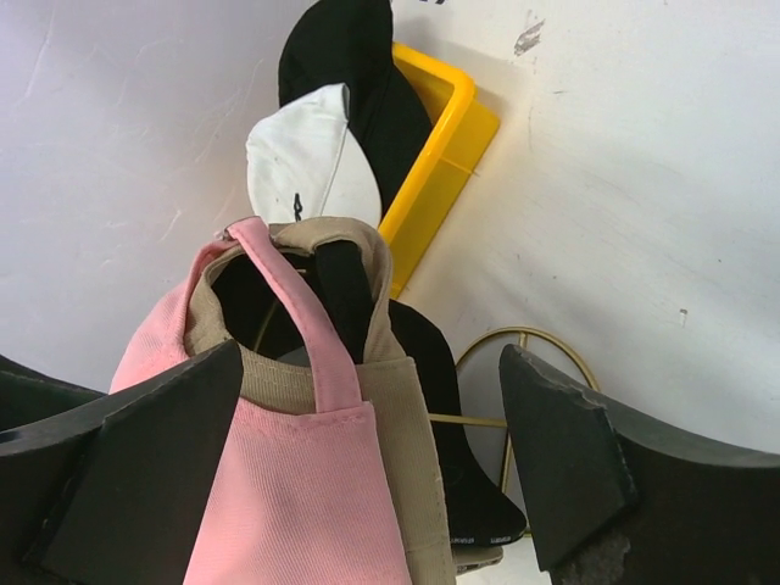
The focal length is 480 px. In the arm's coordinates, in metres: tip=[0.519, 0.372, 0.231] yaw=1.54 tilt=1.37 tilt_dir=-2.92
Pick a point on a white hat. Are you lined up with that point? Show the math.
White hat: at (310, 171)
Spot straight below the gripper: (651, 411)
Gap right in the picture ≈ -0.235 m
Gap up in the picture ≈ 0.244 m
Picture right, in the arm's axes = (cos(yaw), sin(yaw)) = (cos(1.54), sin(1.54)) = (0.031, 1.000)
Picture up, in the arm's axes = (-sin(yaw), cos(yaw)) = (-1.000, 0.031)
Move = gap right * picture right + gap up * picture up = -0.235 * (0.031, 1.000) + 0.244 * (-1.000, 0.031) = (-0.251, -0.227) m
Goal = tip + move = (0.519, 0.372) + (-0.251, -0.227) = (0.268, 0.145) m
Length of the move = sqrt((-0.251)^2 + (-0.227)^2) = 0.338 m
Lined up (within 0.02 m)? 0.338 >= 0.02, so no
